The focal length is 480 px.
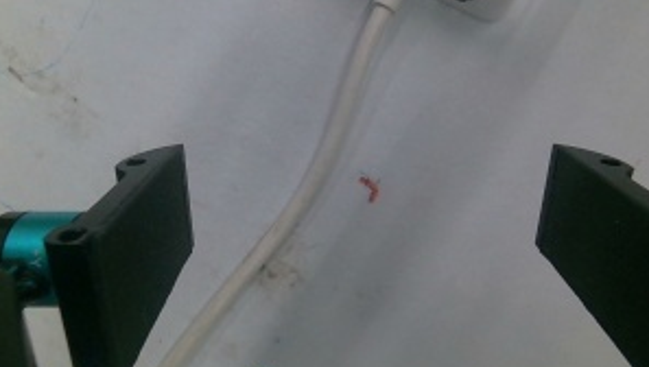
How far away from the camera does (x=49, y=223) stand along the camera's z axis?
8.2 cm

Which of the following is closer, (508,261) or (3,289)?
(3,289)

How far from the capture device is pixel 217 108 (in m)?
0.21

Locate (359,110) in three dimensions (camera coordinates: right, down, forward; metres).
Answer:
(0.015, -0.031, 0.199)

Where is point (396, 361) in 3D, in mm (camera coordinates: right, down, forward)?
(30, 74, 199)

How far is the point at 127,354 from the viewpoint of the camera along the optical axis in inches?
3.14

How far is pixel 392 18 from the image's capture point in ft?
0.64

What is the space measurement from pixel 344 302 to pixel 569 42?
0.14 m

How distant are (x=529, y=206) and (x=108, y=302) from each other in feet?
0.54

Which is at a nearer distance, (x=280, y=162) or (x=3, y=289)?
(x=3, y=289)

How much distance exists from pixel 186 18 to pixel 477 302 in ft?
0.57

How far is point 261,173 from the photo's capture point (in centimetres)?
20.5

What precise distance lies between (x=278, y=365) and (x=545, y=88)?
0.16 m

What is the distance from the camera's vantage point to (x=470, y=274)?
195mm

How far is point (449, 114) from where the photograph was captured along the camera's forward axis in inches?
7.65

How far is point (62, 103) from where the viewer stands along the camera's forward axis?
21.6 centimetres

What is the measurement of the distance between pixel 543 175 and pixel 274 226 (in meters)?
0.11

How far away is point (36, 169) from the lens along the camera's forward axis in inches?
8.61

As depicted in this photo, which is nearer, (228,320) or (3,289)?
(3,289)

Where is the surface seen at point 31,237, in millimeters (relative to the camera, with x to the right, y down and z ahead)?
(-49, 9, 80)

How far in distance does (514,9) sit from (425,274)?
0.11 m
